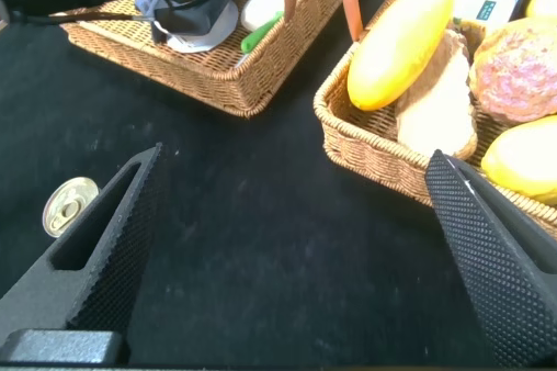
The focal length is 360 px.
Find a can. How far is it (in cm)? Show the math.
Location: (69, 204)
Opposite edges: (43, 227), (90, 178)
Size in pixels = sqrt((90 - 43)^2 + (227 - 178)^2) = 68 px
Real size ≈ 6.6 cm
Depth = focal length * real size / size in pixels = 360 * 6.6 / 68 = 34.9 cm
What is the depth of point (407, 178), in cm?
28.9
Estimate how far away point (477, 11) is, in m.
0.323
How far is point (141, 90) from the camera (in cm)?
46.7
